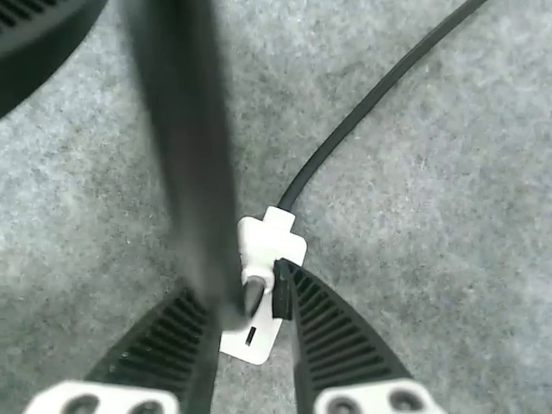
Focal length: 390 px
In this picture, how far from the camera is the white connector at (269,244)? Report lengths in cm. 14.0 cm
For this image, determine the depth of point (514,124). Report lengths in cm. 16.0 cm
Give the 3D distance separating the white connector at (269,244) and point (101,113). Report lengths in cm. 8.7 cm
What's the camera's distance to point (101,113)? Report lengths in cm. 15.7 cm
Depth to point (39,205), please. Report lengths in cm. 15.7 cm
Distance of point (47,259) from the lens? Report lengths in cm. 15.8 cm
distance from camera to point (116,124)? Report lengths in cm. 15.7 cm
